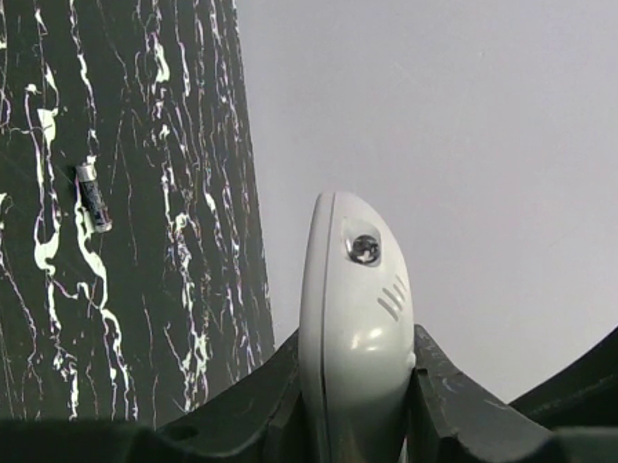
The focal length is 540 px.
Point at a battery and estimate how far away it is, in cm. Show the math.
Position in the image: (91, 197)
Opposite edges: (82, 164), (103, 232)
Span in the image = sqrt((103 - 82)^2 + (232 - 164)^2) = 71 px
Physical span: about 4.4 cm
Distance = focal length * physical span / span in the image = 540 * 4.4 / 71 = 33.5 cm
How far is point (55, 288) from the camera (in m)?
0.30
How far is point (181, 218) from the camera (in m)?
0.47
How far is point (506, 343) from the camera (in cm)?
76.9
